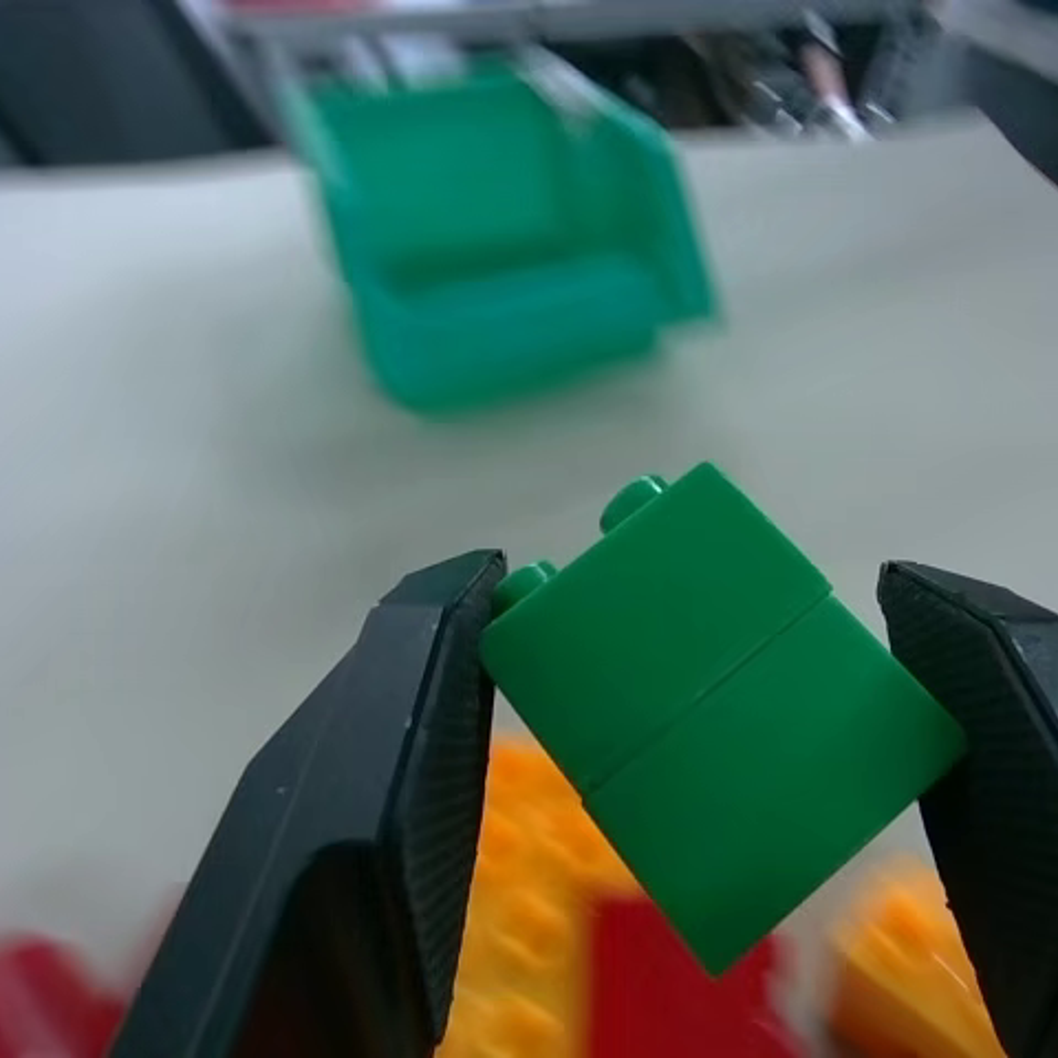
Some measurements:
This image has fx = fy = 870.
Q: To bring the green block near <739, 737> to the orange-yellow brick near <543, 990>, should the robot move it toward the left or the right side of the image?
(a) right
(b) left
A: (b)
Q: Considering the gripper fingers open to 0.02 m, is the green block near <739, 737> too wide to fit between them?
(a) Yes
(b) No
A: (a)
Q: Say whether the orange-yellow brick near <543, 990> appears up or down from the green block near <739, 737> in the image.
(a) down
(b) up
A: (a)
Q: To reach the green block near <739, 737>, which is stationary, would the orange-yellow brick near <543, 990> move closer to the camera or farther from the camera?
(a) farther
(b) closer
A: (b)
